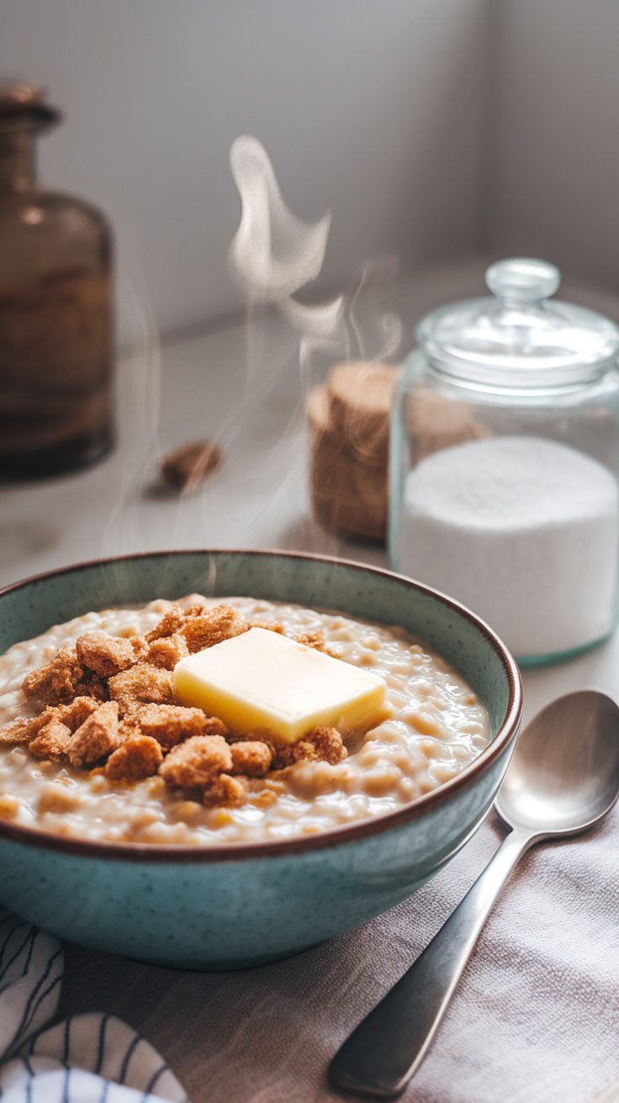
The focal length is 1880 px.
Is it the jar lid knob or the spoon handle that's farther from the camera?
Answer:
jar lid knob
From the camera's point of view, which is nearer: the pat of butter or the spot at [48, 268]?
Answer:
pat of butter
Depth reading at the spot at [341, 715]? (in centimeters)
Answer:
51.2
